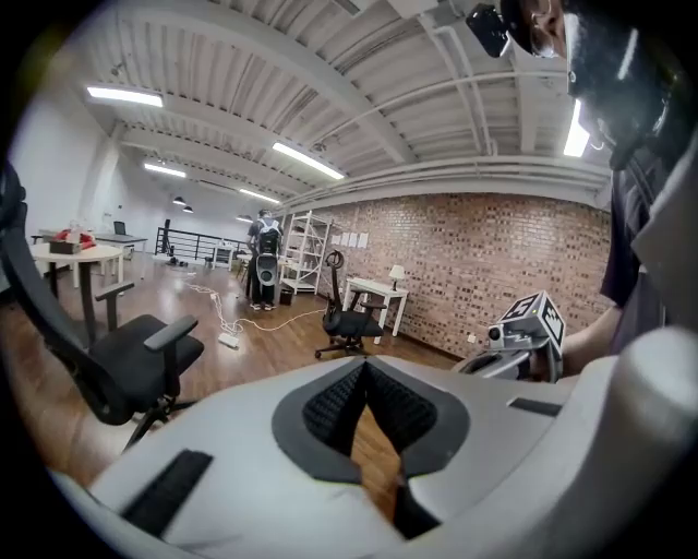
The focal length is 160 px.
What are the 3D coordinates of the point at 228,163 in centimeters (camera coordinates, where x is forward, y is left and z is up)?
(265.6, 298.7, 245.2)

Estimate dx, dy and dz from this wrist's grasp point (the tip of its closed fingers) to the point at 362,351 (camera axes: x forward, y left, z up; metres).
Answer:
(1.625, 0.000, -0.827)

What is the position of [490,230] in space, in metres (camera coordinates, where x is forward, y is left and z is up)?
(1.720, -1.605, 0.523)

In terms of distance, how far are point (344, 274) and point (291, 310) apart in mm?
1276

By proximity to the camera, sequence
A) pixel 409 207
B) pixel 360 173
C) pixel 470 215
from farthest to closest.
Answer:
pixel 360 173 > pixel 409 207 > pixel 470 215

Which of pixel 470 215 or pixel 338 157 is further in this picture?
pixel 338 157

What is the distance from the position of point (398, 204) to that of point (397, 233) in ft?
1.691

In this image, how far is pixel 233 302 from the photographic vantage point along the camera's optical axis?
6.921 ft

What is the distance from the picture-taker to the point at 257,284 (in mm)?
2146

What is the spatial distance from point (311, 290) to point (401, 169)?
124.51 inches

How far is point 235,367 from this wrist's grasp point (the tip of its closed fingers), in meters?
1.521

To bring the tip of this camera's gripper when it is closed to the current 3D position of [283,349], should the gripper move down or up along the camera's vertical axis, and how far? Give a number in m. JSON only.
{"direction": "down", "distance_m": 0.718}

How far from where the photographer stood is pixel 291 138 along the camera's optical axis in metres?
2.183

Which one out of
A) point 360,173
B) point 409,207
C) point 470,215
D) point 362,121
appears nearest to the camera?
point 362,121

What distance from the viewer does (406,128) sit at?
170.1 centimetres

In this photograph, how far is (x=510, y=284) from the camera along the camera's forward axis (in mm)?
1521

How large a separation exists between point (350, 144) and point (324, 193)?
61.17 inches

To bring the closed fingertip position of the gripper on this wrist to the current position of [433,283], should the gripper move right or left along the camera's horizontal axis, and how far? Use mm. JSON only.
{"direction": "right", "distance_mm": 983}

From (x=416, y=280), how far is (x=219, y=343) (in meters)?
2.491

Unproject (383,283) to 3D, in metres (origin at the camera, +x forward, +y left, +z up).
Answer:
(2.715, -0.357, -0.178)

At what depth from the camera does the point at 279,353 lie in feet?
4.548

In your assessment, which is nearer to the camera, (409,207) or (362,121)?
(362,121)

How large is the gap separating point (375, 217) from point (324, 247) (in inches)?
58.57

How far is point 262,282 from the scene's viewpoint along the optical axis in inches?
78.38

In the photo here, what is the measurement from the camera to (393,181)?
2490mm

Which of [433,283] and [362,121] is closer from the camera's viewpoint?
[362,121]

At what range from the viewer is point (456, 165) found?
1726 millimetres
